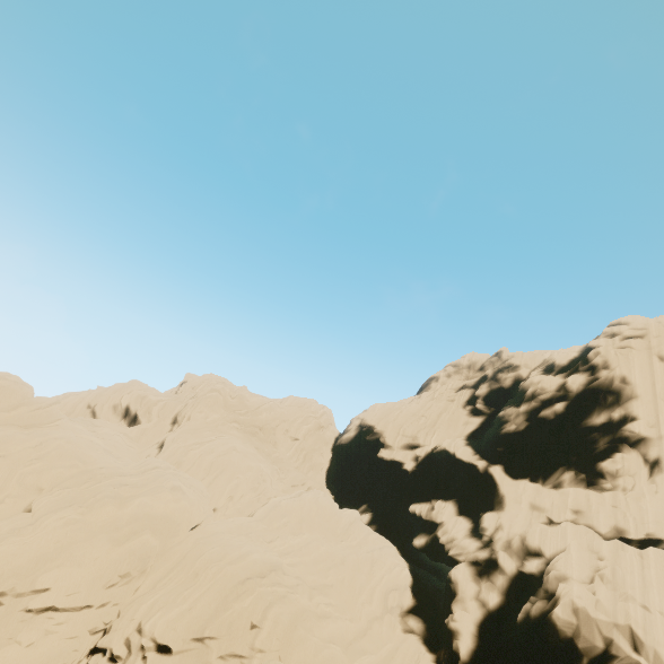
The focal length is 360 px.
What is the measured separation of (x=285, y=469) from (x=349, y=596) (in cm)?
1806

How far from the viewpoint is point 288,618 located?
69.5ft

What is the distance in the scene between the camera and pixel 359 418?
50.1m

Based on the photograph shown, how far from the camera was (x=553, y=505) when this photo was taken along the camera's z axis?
89.3 feet

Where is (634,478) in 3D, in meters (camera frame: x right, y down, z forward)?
(22.36, 10.95, 27.29)

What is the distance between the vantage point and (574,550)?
2314 cm

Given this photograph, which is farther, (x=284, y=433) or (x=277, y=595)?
(x=284, y=433)

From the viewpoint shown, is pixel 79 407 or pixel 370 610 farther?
pixel 79 407

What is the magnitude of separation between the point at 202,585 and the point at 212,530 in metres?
4.74

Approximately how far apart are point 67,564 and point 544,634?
27.1m

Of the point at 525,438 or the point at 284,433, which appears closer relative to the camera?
the point at 525,438

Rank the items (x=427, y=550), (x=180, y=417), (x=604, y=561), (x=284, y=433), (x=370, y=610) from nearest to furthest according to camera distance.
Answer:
(x=604, y=561) → (x=370, y=610) → (x=427, y=550) → (x=180, y=417) → (x=284, y=433)

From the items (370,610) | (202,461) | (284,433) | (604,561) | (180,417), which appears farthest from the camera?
(284,433)

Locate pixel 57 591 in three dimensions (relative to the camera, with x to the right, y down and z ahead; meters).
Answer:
(-14.31, 13.54, 18.40)

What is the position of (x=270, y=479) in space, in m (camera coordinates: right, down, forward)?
(-6.66, 15.97, 38.61)

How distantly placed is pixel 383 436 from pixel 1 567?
1399 inches

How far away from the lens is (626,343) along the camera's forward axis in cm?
3183

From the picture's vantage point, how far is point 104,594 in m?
19.7

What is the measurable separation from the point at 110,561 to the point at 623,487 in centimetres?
3466

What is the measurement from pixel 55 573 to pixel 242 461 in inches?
724

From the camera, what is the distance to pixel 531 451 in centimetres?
3214

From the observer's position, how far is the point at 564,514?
26.6 meters

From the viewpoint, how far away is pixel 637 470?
27.3 meters
